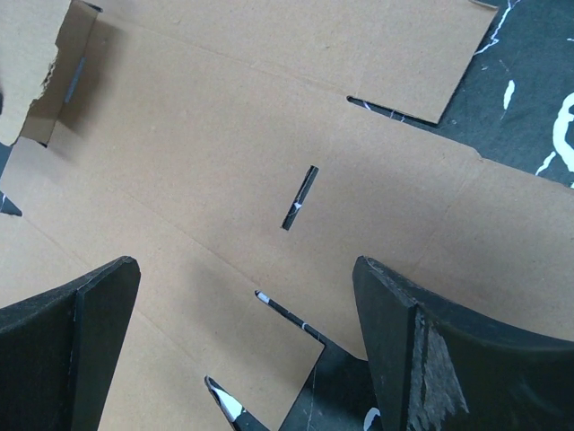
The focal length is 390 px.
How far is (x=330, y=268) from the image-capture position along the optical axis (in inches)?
6.37

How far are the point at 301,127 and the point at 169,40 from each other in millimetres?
100

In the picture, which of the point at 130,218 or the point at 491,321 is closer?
the point at 491,321

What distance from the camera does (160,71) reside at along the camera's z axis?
21.3 cm

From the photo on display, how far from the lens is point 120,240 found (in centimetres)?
21.2

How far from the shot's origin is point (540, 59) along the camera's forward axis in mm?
139

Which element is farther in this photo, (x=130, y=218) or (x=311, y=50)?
(x=130, y=218)

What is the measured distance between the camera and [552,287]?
13.1cm

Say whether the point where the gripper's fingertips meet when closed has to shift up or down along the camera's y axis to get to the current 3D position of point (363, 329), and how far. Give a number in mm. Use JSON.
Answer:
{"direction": "down", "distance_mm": 21}

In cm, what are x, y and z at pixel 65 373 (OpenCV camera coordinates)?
(-5.5, 3.9, 9.1)

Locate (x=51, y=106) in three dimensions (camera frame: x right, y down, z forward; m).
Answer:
(-0.152, -0.070, 0.241)

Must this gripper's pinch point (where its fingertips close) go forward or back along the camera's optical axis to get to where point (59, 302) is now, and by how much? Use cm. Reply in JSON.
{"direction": "back", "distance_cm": 5.7}

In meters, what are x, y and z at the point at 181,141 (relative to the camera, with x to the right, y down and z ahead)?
(-0.055, -0.039, 0.201)

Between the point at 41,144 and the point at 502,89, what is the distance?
0.27 metres

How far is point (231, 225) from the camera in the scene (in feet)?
0.60

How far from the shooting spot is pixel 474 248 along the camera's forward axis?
14.1 cm

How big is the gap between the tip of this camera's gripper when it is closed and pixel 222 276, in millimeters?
38

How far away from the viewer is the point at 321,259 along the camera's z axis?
164mm

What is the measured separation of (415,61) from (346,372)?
126 millimetres

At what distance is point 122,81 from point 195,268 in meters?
0.12

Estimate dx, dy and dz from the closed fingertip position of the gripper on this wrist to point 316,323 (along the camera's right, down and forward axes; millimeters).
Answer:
(29, 26, 14)

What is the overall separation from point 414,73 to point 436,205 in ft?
0.17

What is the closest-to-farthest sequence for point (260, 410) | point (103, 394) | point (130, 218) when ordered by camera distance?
point (103, 394) < point (260, 410) < point (130, 218)

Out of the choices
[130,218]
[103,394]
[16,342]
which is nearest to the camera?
[16,342]

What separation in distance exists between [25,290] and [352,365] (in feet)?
0.71

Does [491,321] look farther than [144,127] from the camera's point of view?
No

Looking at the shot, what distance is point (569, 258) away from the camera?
0.13m
